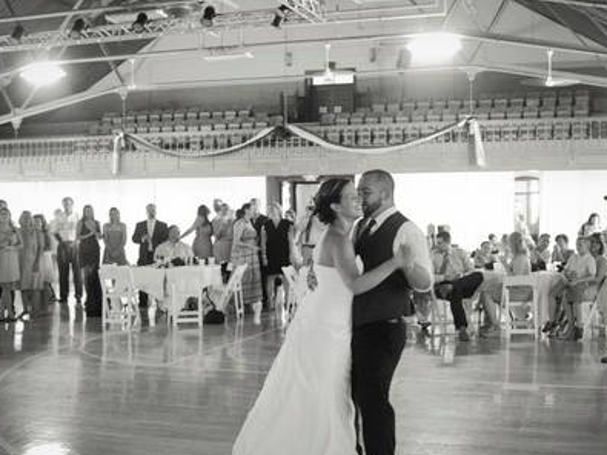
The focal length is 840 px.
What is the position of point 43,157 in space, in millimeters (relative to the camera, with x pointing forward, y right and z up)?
(20569, -6307, 1688)

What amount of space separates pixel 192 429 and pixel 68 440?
0.73 metres

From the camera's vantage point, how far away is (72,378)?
22.5ft

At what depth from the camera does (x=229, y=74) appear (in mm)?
20052

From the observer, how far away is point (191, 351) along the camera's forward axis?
27.6 ft

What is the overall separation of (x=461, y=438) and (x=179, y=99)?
16.9m

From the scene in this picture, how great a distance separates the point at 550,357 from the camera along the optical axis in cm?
802

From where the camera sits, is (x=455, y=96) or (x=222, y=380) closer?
(x=222, y=380)

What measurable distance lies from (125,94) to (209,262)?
9.78m

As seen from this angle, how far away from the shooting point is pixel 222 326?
1059 cm

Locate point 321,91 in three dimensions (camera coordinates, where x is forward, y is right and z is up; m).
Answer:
(19.35, 0.42, 3.09)

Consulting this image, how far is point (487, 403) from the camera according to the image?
579 cm

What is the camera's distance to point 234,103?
2018 cm

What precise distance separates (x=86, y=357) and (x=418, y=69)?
37.2ft

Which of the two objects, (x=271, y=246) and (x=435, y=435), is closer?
(x=435, y=435)

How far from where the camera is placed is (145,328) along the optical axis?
10623mm

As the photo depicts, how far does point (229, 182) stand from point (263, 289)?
730cm

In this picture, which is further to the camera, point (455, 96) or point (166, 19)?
point (455, 96)

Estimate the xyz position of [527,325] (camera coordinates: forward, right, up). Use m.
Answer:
(10.14, 2.73, -1.19)

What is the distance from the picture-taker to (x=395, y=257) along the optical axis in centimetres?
363

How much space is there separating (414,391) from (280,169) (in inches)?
511

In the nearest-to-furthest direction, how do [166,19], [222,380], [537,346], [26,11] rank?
1. [222,380]
2. [537,346]
3. [166,19]
4. [26,11]

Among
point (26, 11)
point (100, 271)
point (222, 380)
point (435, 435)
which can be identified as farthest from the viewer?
point (26, 11)
